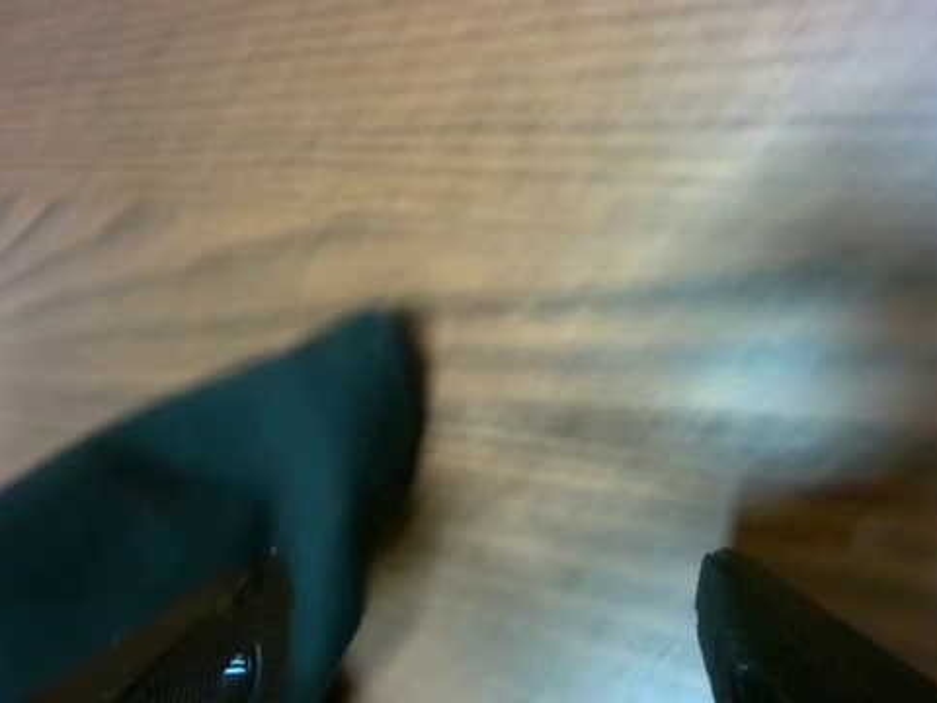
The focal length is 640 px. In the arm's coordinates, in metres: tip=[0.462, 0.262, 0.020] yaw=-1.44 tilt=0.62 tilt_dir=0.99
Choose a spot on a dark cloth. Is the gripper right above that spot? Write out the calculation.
Dark cloth: pixel (260, 465)
Where the gripper would land: (561, 529)
Error right in the image ~ -0.076 m
Error up in the image ~ 0.004 m
Image right, in the arm's axes = (cos(yaw), sin(yaw)) = (cos(-1.44), sin(-1.44)) = (0.130, -0.991)
Image up, in the arm's axes = (-sin(yaw), cos(yaw)) = (0.991, 0.130)
Move = error right * image right + error up * image up = -0.076 * (0.130, -0.991) + 0.004 * (0.991, 0.130) = (-0.006, 0.076) m
Goal = tip + move = (0.462, 0.262) + (-0.006, 0.076) = (0.456, 0.338) m
Length of the move = sqrt((-0.006)**2 + 0.076**2) = 0.076 m
Lined up (within 0.02 m)? 0.076 >= 0.02, so no
